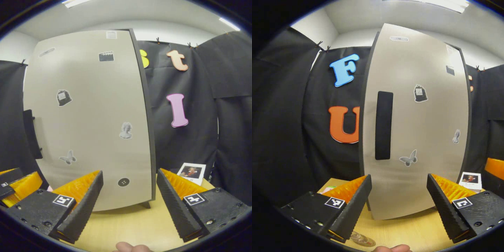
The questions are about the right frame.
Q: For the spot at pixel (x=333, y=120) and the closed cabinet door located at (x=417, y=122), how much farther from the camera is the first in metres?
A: about 0.465 m
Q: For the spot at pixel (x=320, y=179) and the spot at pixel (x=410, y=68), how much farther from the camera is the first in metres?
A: about 0.499 m
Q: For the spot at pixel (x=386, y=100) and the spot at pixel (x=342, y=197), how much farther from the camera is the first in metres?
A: about 0.202 m
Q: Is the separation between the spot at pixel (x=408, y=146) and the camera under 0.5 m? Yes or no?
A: yes
